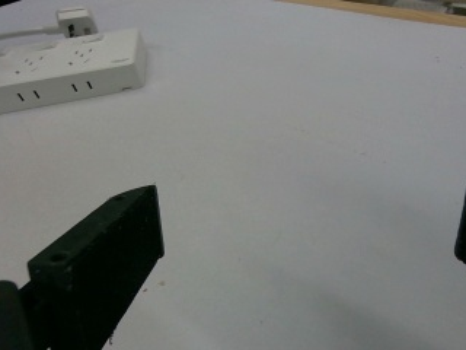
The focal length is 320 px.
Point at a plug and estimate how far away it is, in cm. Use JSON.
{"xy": [74, 18], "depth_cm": 34.6}
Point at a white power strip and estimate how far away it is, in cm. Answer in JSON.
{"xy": [34, 76], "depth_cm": 26.5}
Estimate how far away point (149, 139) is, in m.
0.233
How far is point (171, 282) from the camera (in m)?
0.152
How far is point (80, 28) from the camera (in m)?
0.354
